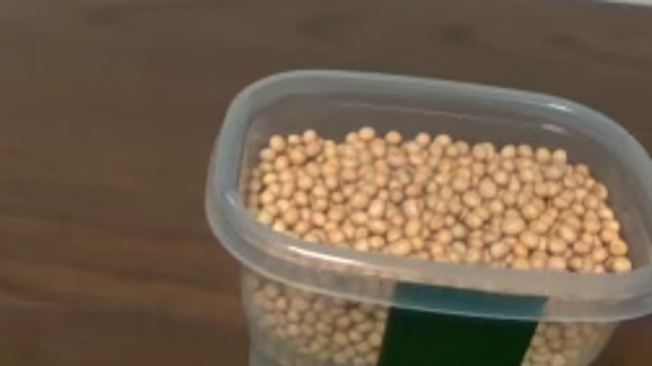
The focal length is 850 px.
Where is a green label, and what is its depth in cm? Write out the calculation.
Pixel: (448, 362)
Edge pixels: (388, 327), (519, 359)
Size in the image = sqrt((519 - 388)^2 + (359 - 327)^2) = 135 px
Actual size ≈ 4.5 cm
Depth = focal length * actual size / size in the image = 850 * 4.5 / 135 = 28.3 cm
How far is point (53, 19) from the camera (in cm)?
52.3
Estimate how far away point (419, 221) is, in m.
0.296
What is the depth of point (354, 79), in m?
0.346
